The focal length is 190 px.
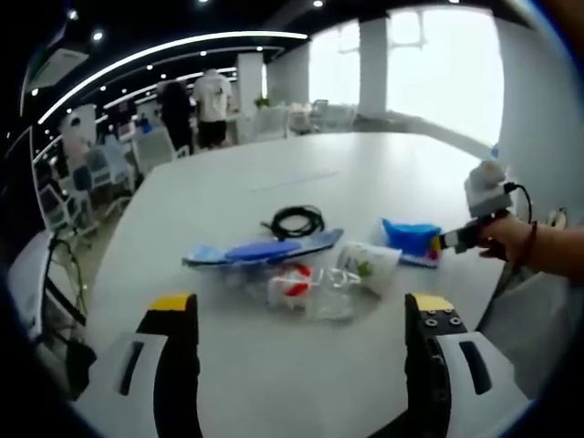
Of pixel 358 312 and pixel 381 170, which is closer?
pixel 358 312

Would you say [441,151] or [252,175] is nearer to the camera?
[252,175]

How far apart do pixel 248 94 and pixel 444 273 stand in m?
5.843

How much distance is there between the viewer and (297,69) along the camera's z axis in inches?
155.89

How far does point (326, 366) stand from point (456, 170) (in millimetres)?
1085

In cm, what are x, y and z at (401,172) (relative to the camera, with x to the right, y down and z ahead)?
(39.2, -16.2, 66.3)

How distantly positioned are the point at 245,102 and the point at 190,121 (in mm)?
3388

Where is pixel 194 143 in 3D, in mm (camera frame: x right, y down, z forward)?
(-1373, -923, 2157)

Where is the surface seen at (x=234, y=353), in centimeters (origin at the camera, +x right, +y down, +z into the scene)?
(-8.0, 17.0, 18.1)

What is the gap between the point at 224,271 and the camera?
0.293 metres

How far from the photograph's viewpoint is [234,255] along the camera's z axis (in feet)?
0.803

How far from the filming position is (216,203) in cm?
47.4

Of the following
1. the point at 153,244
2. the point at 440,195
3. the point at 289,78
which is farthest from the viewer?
the point at 289,78

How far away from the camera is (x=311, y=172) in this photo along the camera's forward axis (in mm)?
635

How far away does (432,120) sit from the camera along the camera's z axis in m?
1.790

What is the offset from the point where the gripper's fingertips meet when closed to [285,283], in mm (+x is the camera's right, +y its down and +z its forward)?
(-14, 31, 95)

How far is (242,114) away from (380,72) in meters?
2.268

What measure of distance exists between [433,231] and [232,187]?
0.527 meters

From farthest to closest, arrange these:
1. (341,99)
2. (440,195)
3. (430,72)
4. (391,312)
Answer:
(341,99) → (430,72) → (440,195) → (391,312)

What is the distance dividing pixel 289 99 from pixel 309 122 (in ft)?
8.192

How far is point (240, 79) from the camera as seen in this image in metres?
4.301

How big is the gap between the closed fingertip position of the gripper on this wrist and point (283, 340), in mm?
132

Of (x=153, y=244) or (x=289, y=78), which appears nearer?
(x=153, y=244)

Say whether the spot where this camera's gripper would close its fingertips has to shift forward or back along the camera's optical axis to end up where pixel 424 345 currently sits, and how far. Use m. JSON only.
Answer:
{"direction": "back", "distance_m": 0.071}

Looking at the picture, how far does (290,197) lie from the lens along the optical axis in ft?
1.624

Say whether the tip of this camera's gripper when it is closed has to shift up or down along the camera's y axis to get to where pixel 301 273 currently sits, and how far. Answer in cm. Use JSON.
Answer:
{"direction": "down", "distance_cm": 2.2}

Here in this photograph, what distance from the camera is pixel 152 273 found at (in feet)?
0.891
